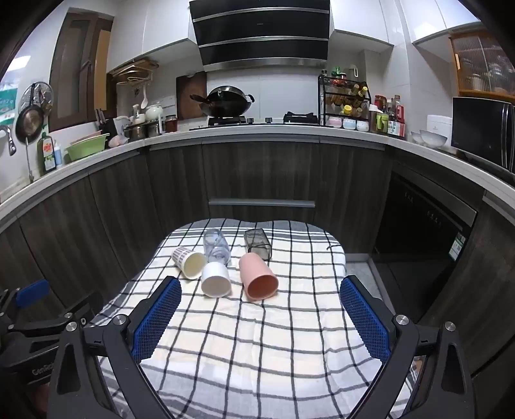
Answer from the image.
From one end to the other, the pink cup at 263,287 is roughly 0.12 metres.
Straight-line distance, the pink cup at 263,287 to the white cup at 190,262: 0.19 metres.
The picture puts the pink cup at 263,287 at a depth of 0.44 metres.
